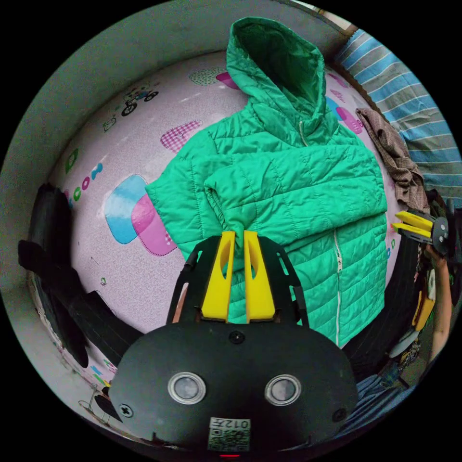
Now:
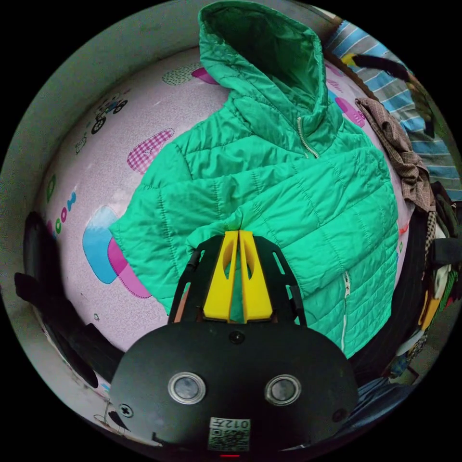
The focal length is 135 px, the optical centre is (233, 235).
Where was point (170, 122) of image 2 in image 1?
[199, 115]
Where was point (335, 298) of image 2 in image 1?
[327, 267]
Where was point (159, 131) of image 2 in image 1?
[190, 121]
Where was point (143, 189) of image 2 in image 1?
[178, 159]
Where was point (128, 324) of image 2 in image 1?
[137, 284]
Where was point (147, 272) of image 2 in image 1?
[175, 219]
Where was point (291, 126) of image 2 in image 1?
[294, 127]
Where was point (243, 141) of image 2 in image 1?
[258, 135]
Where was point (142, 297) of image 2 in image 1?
[159, 254]
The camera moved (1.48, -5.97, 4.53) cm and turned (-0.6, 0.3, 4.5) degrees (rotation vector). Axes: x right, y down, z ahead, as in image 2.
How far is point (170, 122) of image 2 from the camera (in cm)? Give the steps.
In image 1: (199, 115)
Lens distortion: too large to triangulate
Depth: about 17.4 cm
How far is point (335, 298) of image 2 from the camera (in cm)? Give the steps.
In image 1: (327, 267)
Lens distortion: too large to triangulate
Depth: about 17.4 cm
